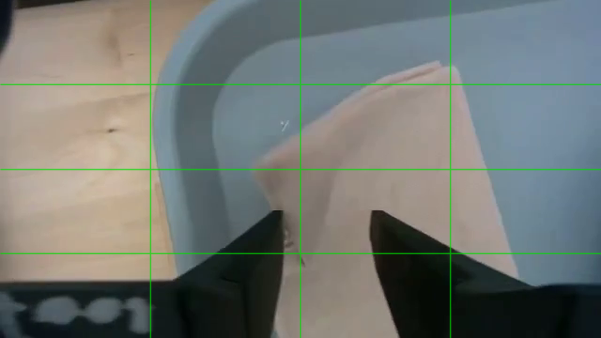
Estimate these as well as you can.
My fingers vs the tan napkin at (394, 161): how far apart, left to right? right 1.4 inches
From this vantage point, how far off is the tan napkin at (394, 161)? approx. 5.9 inches
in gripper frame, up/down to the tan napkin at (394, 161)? up 0.4 inches
